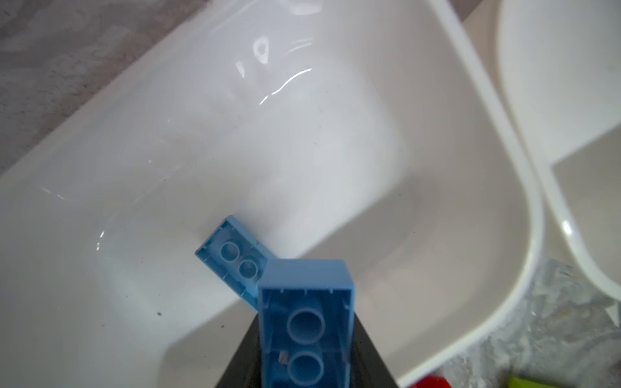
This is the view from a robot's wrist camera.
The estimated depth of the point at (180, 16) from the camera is 5.3 inches.
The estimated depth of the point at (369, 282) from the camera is 5.8 inches.
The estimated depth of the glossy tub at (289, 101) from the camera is 5.4 inches.
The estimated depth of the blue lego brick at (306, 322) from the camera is 3.0 inches.
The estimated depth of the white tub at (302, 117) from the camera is 5.5 inches.
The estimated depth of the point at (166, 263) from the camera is 6.0 inches.
